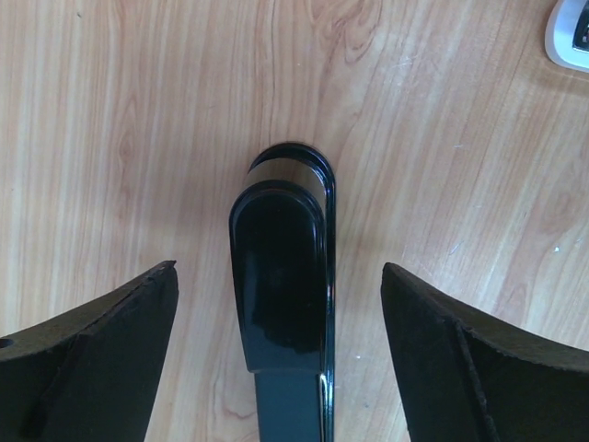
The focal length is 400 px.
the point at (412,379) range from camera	11 cm
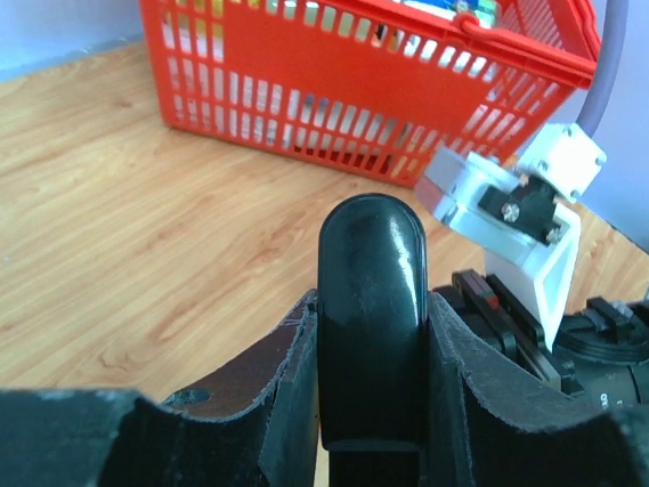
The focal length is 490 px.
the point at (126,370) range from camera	42 cm
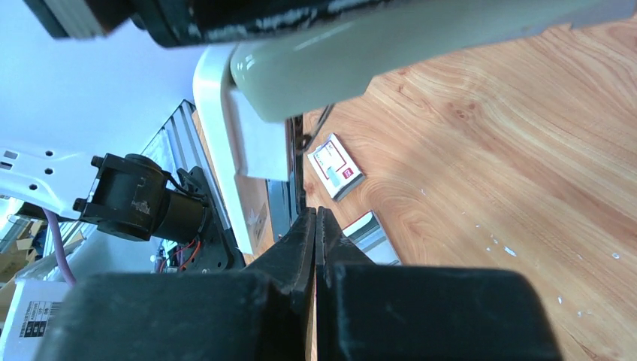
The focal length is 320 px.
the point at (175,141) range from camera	60 cm
